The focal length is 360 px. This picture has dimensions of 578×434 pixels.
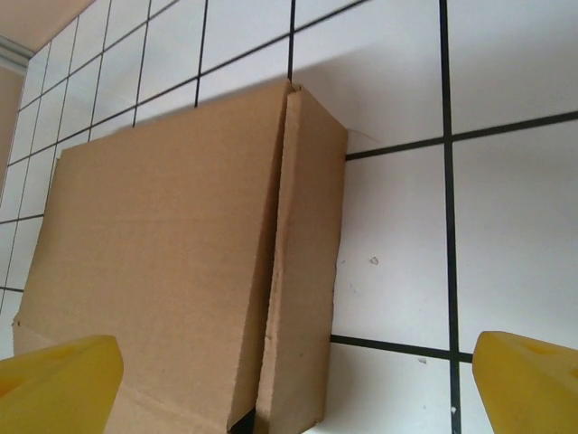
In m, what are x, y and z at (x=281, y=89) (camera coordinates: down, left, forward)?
(-0.062, 0.004, 0.170)

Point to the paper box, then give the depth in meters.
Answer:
[153,262], 0.202 meters

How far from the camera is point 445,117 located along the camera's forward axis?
0.175 meters

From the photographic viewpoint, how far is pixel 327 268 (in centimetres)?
18.8

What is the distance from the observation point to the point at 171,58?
0.341 m

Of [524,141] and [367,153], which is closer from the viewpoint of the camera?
[524,141]

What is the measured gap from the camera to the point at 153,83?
35.3 centimetres

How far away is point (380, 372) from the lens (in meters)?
0.172

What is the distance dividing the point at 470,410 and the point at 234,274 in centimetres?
11.6

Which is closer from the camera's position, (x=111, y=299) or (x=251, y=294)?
(x=251, y=294)

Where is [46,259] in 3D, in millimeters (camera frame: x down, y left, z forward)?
(33, 202, 295)

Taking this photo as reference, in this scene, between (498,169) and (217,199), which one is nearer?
(498,169)

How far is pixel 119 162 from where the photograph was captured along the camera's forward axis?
255mm

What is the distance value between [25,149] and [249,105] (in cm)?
55.3

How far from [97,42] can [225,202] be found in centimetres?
41.9

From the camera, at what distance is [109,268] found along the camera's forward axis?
0.230m

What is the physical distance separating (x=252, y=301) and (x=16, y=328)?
0.264 m

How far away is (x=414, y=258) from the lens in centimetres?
17.2
